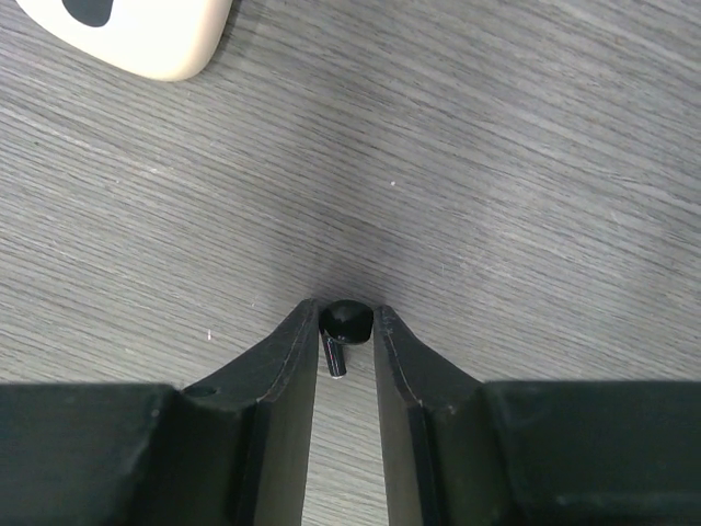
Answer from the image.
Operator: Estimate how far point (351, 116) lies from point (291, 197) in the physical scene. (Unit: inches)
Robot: 1.2 inches
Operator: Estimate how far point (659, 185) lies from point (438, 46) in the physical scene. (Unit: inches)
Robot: 3.2 inches
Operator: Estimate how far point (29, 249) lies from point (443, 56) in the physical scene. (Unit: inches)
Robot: 5.9 inches
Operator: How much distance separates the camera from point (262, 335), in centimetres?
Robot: 15.5 centimetres
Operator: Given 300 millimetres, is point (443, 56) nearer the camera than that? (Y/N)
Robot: Y
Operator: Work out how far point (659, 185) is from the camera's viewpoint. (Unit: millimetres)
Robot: 133 millimetres
